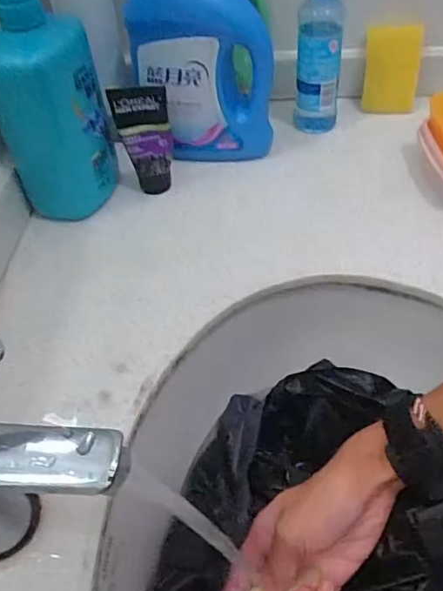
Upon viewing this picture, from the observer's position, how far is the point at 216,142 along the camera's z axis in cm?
56.4

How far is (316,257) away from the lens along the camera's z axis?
475mm

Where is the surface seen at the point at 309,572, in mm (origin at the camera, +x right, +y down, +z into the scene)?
(63, 198, 374)

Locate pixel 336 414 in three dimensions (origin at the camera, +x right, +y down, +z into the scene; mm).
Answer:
(104, 108, 472)

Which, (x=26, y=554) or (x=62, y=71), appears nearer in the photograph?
(x=26, y=554)

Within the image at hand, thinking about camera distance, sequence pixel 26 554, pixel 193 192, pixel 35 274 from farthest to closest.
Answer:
1. pixel 193 192
2. pixel 35 274
3. pixel 26 554

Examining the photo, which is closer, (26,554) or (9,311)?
(26,554)

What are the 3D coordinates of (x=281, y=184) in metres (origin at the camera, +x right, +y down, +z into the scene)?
(0.063, -0.116, 0.550)

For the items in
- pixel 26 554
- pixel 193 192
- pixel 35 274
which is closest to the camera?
pixel 26 554

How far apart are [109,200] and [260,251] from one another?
175 millimetres

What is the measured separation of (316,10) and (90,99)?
0.826 ft

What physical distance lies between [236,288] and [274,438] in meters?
0.142

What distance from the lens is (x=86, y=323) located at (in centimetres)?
44.5

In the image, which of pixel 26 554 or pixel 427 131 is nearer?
pixel 26 554

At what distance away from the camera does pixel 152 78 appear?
530 millimetres

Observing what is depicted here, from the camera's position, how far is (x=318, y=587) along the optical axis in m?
0.371

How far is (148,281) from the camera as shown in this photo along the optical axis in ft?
1.565

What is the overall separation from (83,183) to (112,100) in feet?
0.274

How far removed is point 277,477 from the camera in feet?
1.513

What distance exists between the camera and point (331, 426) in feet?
1.545

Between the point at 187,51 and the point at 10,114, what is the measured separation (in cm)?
17.3

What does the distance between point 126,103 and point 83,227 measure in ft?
0.410

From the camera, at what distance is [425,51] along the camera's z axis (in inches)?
24.22
